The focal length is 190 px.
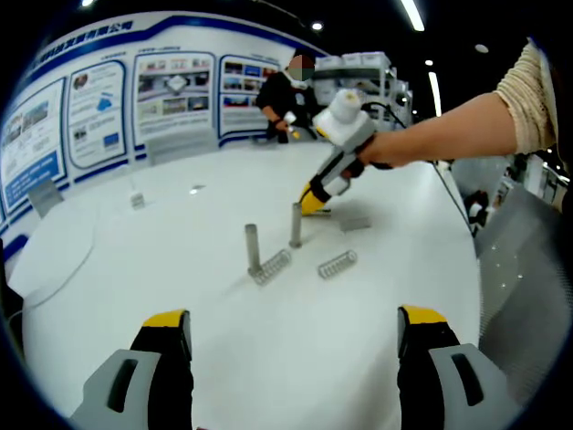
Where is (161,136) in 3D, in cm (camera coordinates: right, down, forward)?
(-65.5, -41.4, 79.6)

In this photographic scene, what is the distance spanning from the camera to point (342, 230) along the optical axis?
291mm

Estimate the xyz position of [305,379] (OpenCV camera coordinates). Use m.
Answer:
(0.013, 0.119, 0.102)

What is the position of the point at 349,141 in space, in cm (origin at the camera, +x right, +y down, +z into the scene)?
(8.3, -9.9, 23.4)

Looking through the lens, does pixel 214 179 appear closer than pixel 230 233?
No

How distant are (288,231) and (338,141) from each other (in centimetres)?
14.6

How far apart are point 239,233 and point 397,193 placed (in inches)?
16.97

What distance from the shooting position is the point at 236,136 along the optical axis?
229.1 centimetres

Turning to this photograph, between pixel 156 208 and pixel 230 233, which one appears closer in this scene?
pixel 230 233

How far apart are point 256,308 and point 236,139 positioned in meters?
2.476

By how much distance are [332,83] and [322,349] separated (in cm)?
322.4

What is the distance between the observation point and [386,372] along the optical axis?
0.098m

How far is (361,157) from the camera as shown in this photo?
0.248 metres

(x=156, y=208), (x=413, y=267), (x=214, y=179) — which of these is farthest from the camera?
(x=214, y=179)

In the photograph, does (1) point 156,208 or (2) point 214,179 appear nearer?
(1) point 156,208

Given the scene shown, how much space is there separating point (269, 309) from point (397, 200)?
407 mm

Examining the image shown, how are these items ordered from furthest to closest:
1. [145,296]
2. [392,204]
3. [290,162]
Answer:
[290,162]
[392,204]
[145,296]

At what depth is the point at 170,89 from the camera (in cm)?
144.4

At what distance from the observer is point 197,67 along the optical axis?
4.999 feet

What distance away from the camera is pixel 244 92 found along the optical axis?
2082mm

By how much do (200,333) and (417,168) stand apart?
3.903 ft

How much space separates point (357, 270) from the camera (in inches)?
8.29

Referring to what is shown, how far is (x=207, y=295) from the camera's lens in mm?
172
